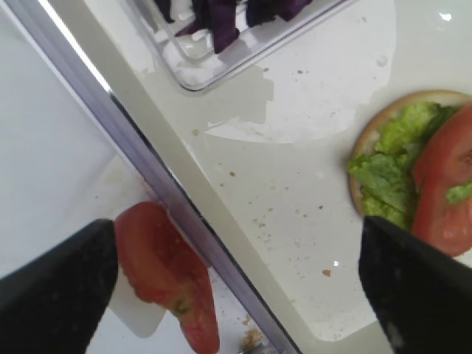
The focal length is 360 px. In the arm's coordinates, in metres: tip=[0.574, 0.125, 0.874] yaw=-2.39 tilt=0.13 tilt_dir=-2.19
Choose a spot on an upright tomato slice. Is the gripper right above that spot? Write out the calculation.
Upright tomato slice: pixel (166, 273)
Where the gripper would land: (216, 156)
Offset right in the image ≈ -0.028 m
Offset up in the image ≈ -0.042 m
Image right, in the arm's axes = (cos(yaw), sin(yaw)) = (cos(-2.39), sin(-2.39)) = (-0.731, -0.683)
Image up, in the arm's axes = (-sin(yaw), cos(yaw)) = (0.683, -0.731)
Move = offset right × image right + offset up × image up = -0.028 × (-0.731, -0.683) + (-0.042) × (0.683, -0.731) = (-0.008, 0.050) m
New position = tip + move = (0.574, 0.125) + (-0.008, 0.050) = (0.566, 0.175) m
Length of the move = √((-0.008)² + 0.050²) = 0.051 m
Lined up (within 0.02 m)? 0.051 ≥ 0.02, so no
